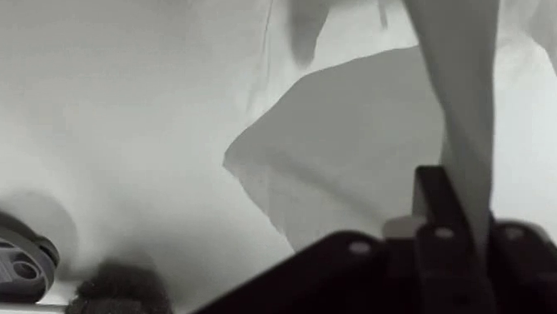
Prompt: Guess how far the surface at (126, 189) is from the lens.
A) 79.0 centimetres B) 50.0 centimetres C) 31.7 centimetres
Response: B)

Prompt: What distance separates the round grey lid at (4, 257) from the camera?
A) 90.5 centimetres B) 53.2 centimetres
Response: B)

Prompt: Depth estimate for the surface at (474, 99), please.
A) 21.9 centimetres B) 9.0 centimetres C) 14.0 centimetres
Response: C)

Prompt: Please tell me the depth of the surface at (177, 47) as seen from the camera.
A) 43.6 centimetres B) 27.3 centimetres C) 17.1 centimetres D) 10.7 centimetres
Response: A)

